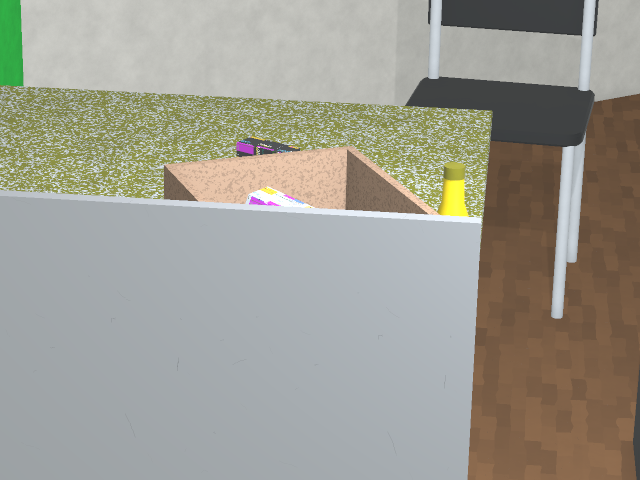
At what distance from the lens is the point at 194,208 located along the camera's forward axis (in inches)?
86.44

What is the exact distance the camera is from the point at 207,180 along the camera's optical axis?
278.2cm

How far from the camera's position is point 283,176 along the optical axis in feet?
9.27

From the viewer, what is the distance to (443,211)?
2.60 meters

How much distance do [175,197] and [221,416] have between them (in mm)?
524

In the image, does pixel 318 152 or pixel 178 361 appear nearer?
pixel 178 361

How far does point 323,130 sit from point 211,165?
75.4 centimetres

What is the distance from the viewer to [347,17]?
5.56 meters

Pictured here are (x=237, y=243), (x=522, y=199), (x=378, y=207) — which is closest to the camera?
(x=237, y=243)

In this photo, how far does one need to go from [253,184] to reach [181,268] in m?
0.60

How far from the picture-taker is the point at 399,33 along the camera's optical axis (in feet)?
18.64

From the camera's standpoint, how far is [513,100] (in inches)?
179.96

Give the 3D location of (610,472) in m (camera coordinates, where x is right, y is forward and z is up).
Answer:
(0.582, 3.745, -0.465)

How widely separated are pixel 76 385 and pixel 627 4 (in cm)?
418.6

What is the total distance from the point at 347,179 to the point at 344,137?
0.61m

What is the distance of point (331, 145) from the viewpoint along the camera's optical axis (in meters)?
3.42

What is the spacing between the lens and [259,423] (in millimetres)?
2285

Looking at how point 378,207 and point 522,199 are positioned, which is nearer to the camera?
point 378,207

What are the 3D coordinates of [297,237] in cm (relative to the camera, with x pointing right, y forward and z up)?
(-2.6, 219.4, 0.3)

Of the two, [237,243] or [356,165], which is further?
[356,165]

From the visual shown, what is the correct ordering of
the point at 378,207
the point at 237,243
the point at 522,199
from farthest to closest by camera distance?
1. the point at 522,199
2. the point at 378,207
3. the point at 237,243

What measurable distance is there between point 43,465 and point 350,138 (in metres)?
1.28

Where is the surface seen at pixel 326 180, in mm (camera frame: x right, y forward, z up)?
(10, 2854, 91)
